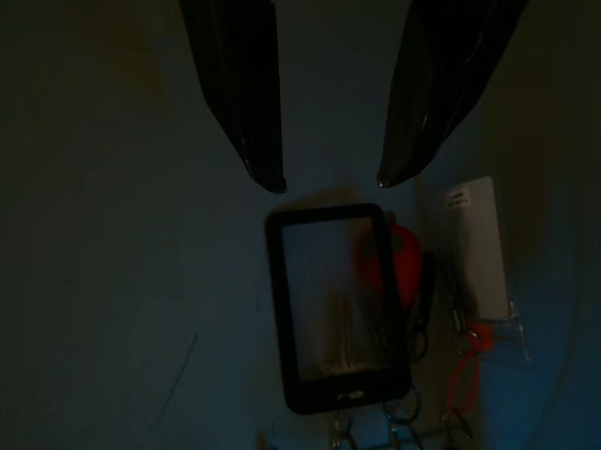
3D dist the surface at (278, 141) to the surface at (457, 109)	0.040 metres.
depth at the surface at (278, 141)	0.089 metres.
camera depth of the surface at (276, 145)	0.089 metres.
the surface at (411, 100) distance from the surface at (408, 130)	0.007 metres.
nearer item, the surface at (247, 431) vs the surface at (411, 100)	The surface at (411, 100).
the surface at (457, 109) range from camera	0.076 metres.
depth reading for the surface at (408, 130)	0.086 metres.
